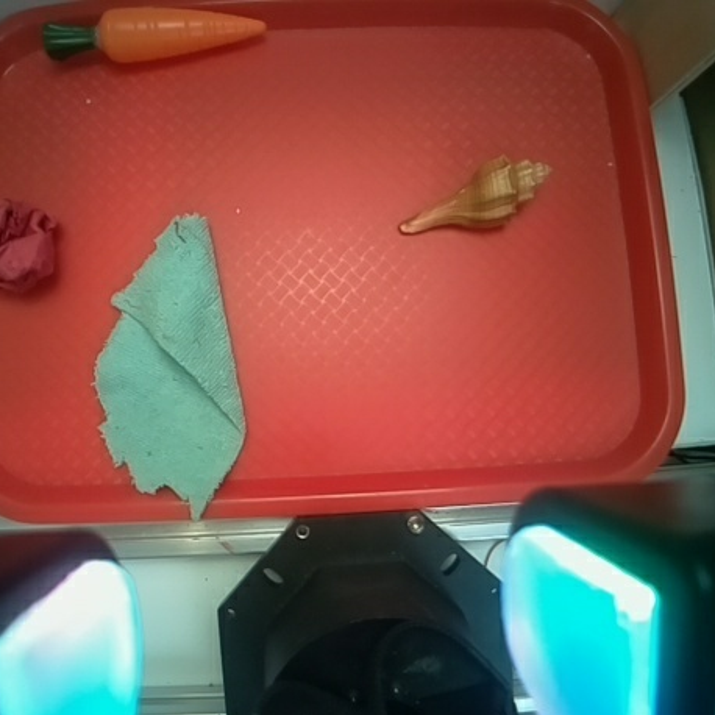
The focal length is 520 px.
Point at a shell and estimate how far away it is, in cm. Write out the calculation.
Location: (480, 197)
Edges: (465, 186), (494, 227)
Apparent size = sqrt((494 - 465)^2 + (227 - 186)^2) = 50 px
Actual size: about 2.8 cm
Distance from the camera = focal length * actual size / apparent size = 520 * 2.8 / 50 = 29.1 cm
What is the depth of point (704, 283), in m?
0.31
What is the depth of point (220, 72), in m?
0.30
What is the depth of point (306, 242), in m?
0.30
